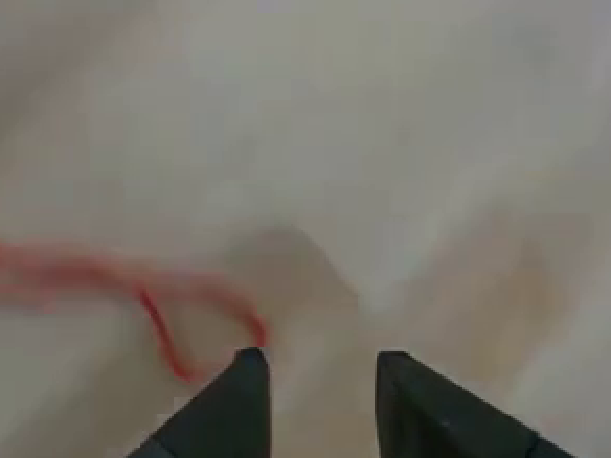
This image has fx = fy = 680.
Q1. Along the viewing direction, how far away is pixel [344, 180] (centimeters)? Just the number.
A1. 17.2

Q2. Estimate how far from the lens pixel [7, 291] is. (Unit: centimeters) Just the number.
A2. 14.6

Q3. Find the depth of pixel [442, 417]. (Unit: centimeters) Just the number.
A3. 8.1

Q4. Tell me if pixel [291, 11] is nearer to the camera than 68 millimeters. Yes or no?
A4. No

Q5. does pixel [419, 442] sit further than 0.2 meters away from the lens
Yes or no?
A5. No

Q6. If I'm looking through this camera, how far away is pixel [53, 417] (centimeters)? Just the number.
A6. 15.2

